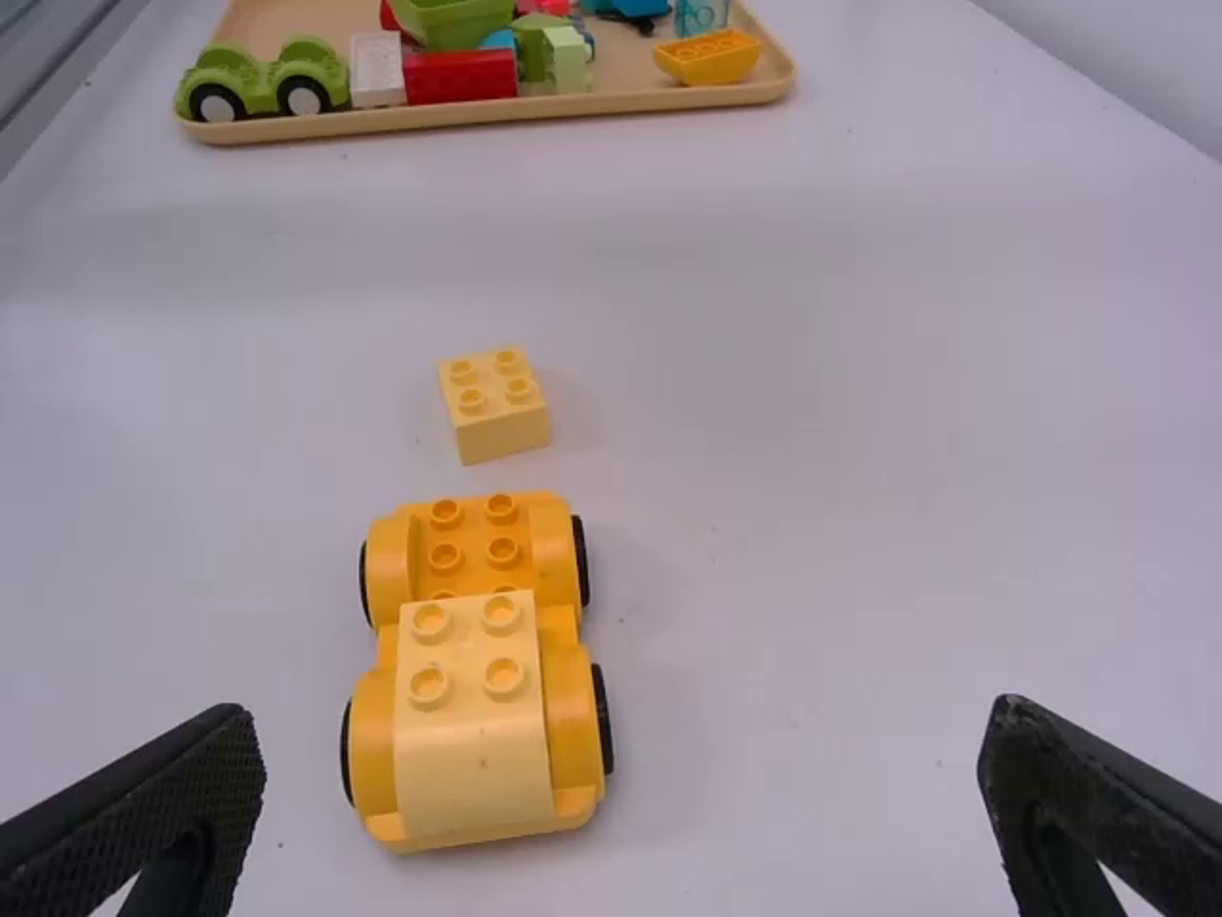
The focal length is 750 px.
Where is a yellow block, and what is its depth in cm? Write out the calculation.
Location: (499, 405)
Opposite edges: (483, 352), (508, 454)
Apparent size = √((508 − 483)² + (454 − 352)²) = 105 px
Physical size ≈ 3.9 cm
Depth = focal length × physical size ÷ apparent size = 750 × 3.9 ÷ 105 = 27.9 cm
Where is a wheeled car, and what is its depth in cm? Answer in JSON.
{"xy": [474, 734], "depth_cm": 15.9}
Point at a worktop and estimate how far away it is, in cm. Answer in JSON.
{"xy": [821, 480], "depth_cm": 25.6}
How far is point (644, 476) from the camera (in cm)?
25.7
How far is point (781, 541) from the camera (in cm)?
23.8
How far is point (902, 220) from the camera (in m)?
0.369
